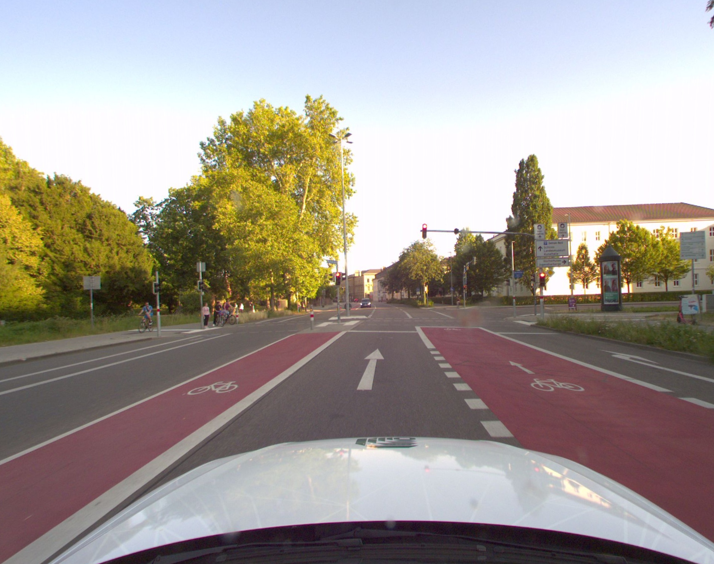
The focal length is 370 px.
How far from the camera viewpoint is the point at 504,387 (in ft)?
19.5

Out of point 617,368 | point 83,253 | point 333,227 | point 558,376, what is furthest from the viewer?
point 333,227

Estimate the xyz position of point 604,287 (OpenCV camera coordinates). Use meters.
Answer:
(20.17, 0.41, 28.42)

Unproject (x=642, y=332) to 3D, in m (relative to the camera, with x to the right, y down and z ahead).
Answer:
(9.36, 1.62, 11.29)

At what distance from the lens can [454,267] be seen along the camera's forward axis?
60.1 meters

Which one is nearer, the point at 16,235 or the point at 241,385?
the point at 241,385

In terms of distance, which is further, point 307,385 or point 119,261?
point 119,261

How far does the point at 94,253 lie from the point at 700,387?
46.3m

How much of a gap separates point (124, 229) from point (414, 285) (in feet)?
155

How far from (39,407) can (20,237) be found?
3771 cm

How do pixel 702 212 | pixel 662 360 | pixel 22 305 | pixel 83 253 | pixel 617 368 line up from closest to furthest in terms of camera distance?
pixel 617 368, pixel 662 360, pixel 22 305, pixel 83 253, pixel 702 212

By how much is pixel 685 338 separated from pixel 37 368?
18.3 metres

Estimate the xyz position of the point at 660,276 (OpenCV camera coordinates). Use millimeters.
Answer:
(44184, -798, 50260)

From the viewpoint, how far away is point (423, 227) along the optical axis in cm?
2170

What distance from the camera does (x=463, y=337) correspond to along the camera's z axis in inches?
552

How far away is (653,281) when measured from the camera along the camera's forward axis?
49994 millimetres

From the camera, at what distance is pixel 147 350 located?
46.8 feet

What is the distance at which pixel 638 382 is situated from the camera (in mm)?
6106

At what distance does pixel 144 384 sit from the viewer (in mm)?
7582

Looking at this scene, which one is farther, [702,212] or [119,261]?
[702,212]

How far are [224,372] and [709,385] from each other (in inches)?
370

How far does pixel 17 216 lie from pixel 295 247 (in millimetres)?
24949

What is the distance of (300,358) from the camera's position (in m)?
9.61
